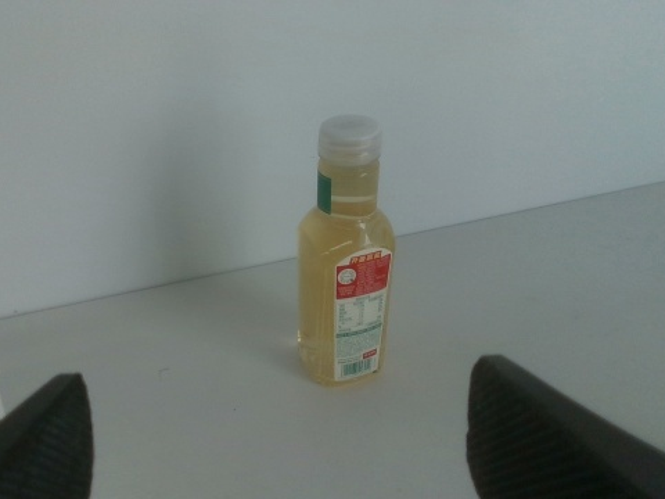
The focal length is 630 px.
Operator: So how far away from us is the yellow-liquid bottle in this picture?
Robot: About 16 inches.
